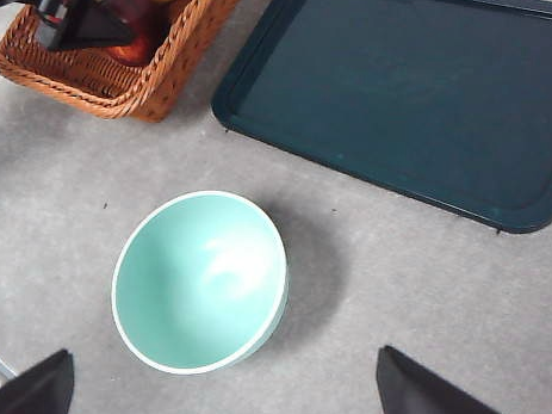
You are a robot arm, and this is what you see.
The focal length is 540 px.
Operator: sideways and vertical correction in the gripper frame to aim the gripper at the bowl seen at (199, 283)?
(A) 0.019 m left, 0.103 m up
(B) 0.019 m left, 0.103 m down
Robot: B
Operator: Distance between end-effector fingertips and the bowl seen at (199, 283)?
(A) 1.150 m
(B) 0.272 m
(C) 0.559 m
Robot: B
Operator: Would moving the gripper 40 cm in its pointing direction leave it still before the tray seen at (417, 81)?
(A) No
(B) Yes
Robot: A
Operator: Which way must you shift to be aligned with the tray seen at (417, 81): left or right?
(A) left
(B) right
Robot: B
